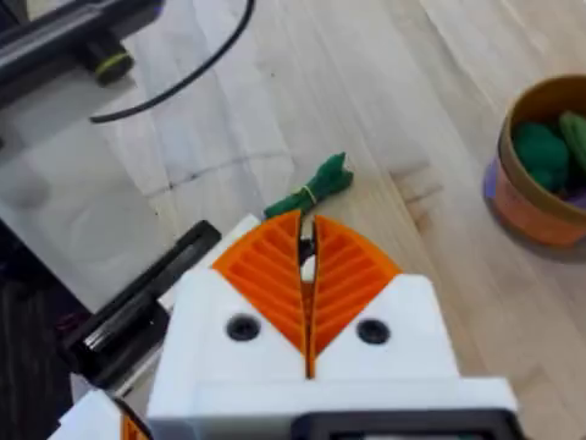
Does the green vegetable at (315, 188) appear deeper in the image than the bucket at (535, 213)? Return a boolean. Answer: true
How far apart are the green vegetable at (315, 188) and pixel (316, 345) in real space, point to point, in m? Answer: 0.346
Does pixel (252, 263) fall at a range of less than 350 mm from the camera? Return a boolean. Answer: true
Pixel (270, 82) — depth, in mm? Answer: 546
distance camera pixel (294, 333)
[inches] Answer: 4.6
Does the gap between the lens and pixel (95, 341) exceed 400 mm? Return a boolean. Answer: false
